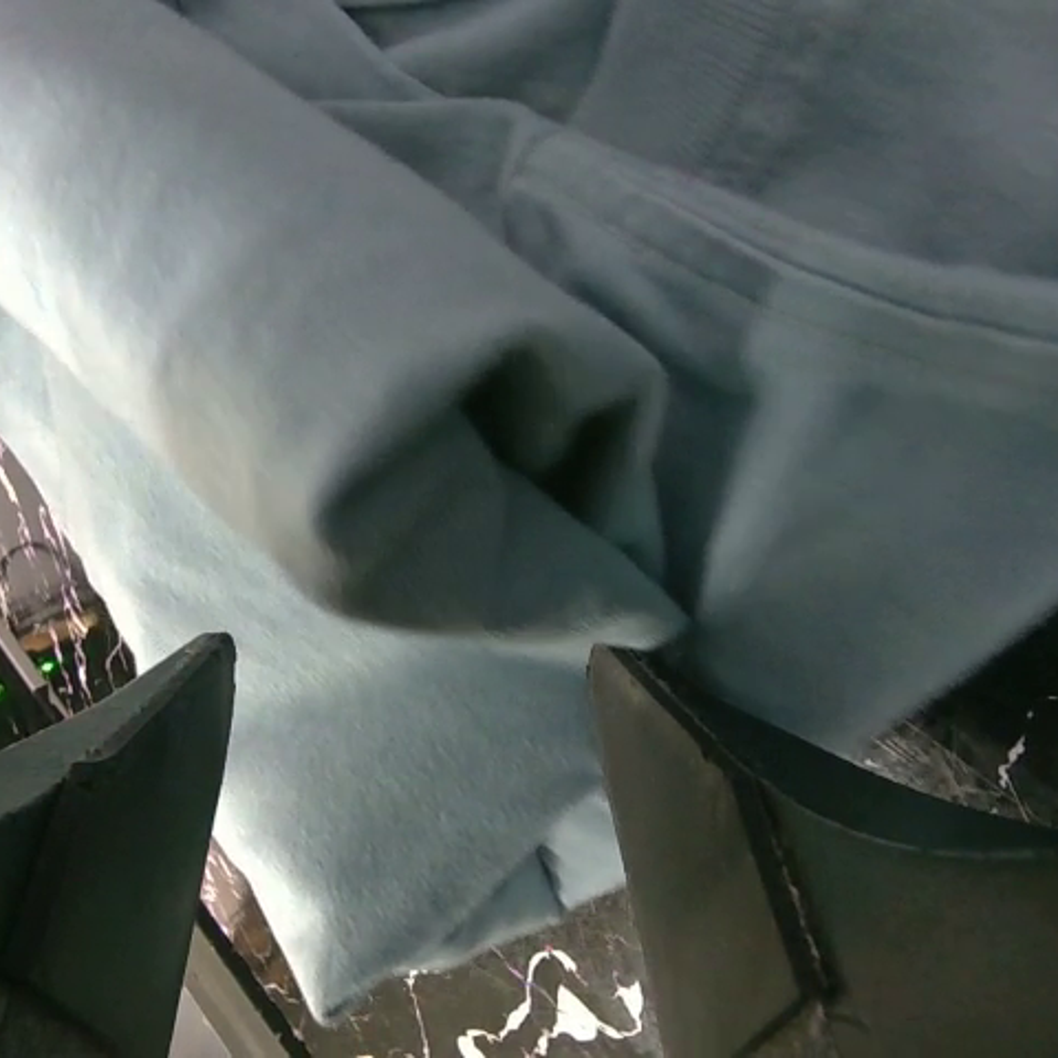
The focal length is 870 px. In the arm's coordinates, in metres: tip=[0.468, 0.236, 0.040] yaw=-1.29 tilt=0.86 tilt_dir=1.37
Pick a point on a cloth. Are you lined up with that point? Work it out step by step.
Cloth: pixel (428, 347)
Where the gripper would land if lowered straight down: (419, 646)
Error right in the picture ≈ 0.017 m
Error up in the picture ≈ 0.061 m
Picture right, in the arm's axes = (cos(yaw), sin(yaw)) = (cos(-1.29), sin(-1.29)) = (0.277, -0.961)
Picture up, in the arm's axes = (-sin(yaw), cos(yaw)) = (0.961, 0.277)
Move = error right × picture right + error up × picture up = 0.017 × (0.277, -0.961) + 0.061 × (0.961, 0.277) = (0.063, 0.001) m
Goal = tip + move = (0.468, 0.236) + (0.063, 0.001) = (0.531, 0.237) m
Distance to move = √(0.063² + 0.001²) = 0.063 m
Lined up (within 0.02 m)? 0.063 ≥ 0.02, so no
